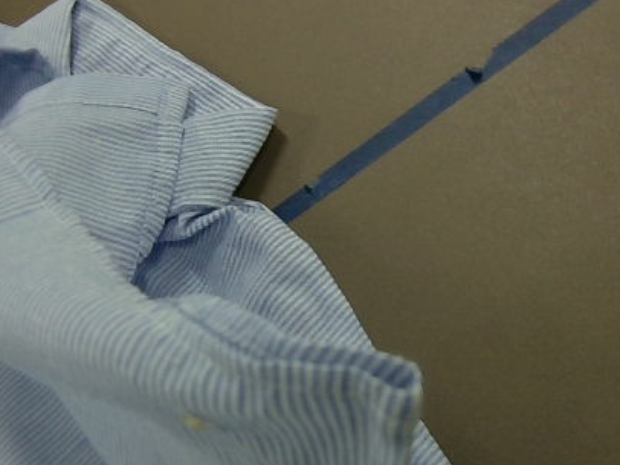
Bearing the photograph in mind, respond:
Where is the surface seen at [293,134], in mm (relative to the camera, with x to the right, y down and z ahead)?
(-6, -39, 286)

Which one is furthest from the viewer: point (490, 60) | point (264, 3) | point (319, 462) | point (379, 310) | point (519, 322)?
point (264, 3)

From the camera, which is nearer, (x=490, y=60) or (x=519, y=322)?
(x=519, y=322)

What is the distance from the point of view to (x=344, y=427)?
12.3cm

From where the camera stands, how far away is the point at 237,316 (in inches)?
5.66

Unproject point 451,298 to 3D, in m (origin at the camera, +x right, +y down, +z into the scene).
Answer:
(0.046, 0.021, 0.224)

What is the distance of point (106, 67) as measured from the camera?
35.1 centimetres

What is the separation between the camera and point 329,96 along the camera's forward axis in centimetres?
28.6

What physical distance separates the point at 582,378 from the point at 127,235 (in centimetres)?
17.0

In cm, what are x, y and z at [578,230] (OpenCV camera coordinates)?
(8.4, -0.1, 21.4)

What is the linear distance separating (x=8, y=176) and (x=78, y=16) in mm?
160

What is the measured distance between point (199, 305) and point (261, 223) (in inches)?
4.25

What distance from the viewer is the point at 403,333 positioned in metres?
0.226

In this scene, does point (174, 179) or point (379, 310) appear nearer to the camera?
point (379, 310)

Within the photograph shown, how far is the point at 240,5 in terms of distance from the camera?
1.097 feet

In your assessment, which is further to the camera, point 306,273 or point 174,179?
point 174,179

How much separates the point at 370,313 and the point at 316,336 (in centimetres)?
1.9

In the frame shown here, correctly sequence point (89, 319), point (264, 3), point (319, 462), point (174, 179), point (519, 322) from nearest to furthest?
point (319, 462), point (89, 319), point (519, 322), point (174, 179), point (264, 3)

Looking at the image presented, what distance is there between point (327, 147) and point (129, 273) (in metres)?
0.088

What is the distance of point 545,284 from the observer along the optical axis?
21.2 centimetres

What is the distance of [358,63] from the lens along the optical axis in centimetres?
28.7

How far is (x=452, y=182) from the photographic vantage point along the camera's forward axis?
0.796 feet

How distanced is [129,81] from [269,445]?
8.31 inches
